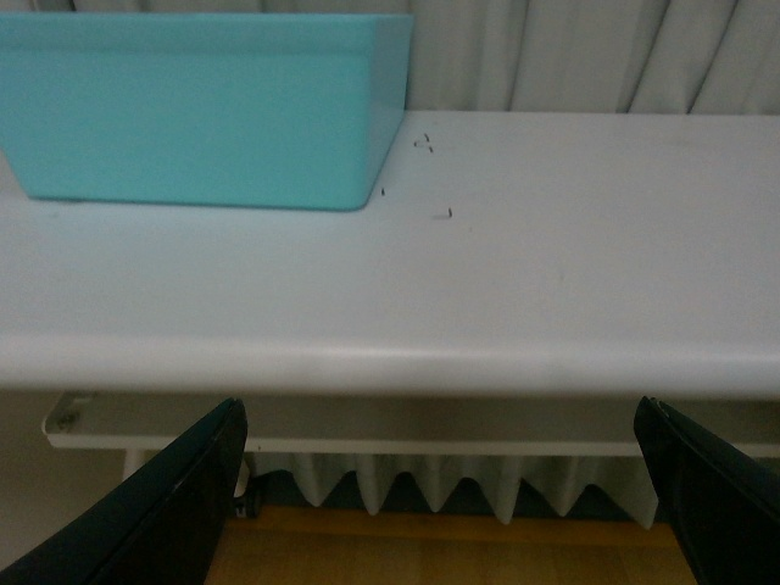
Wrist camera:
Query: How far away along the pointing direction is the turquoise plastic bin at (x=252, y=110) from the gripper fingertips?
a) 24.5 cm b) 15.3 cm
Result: a) 24.5 cm
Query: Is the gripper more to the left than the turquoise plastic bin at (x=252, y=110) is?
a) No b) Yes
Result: a) No
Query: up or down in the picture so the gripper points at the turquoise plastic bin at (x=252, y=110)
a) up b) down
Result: a) up
